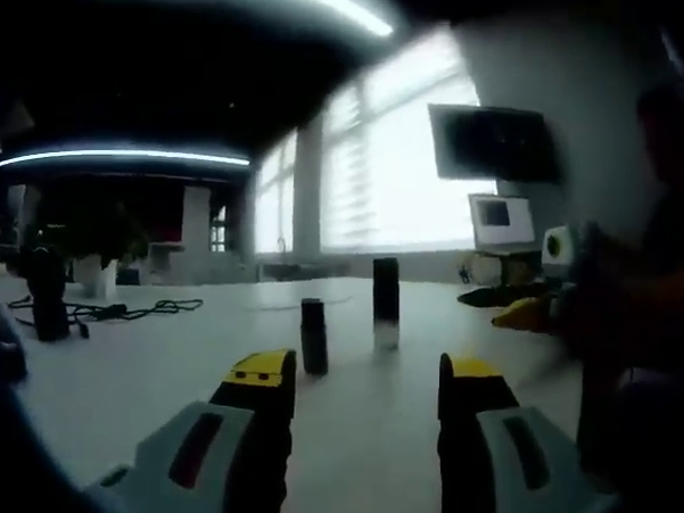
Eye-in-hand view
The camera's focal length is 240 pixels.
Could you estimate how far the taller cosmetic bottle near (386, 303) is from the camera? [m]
Estimated at 0.335 m.
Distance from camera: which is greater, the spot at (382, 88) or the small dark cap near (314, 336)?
The spot at (382, 88), it's more distant.
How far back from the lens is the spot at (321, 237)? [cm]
It's about 237.2 cm away.
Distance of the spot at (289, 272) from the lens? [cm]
Maybe 260.4 cm.
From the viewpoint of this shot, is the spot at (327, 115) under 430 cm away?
Yep.
